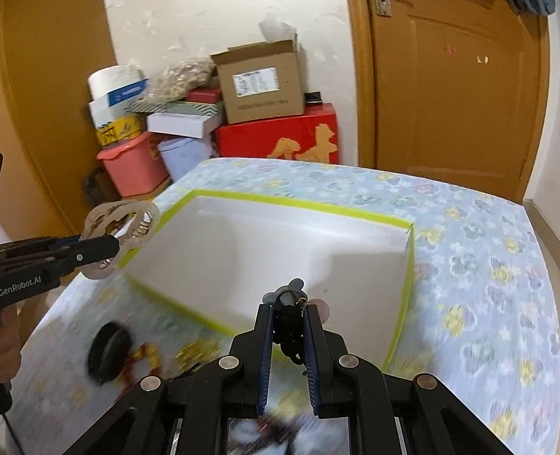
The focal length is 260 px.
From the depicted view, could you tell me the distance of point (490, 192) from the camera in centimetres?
89.2

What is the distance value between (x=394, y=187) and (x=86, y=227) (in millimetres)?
360

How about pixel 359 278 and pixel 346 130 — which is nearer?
pixel 359 278

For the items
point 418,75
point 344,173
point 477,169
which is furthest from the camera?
point 477,169

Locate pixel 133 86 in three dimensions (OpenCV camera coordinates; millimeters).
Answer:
(-553, -547, 748)

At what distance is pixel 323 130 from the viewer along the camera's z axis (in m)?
0.762

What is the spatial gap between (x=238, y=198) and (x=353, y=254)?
0.502 feet

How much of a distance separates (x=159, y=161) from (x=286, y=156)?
46.0 centimetres

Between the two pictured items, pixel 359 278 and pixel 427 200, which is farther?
pixel 427 200

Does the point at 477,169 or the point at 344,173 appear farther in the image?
the point at 477,169

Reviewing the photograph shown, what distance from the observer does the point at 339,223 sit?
25.9 centimetres

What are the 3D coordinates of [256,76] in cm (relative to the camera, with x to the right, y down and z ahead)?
(-7.2, -45.9, 67.6)

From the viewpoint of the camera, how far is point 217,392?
2.18 inches

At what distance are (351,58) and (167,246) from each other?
2.750ft

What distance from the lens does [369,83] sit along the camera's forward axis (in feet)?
2.473

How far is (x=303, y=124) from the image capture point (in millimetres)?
754

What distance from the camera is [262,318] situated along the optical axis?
10.1cm

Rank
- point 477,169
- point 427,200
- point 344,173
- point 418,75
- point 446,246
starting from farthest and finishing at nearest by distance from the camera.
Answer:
1. point 477,169
2. point 418,75
3. point 344,173
4. point 427,200
5. point 446,246

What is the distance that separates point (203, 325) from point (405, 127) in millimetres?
929

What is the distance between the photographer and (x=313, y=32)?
68.2 centimetres

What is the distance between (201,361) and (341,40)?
3.099 ft

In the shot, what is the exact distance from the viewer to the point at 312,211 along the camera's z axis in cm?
26.8

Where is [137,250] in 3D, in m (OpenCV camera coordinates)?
(-0.168, 0.024, 0.268)
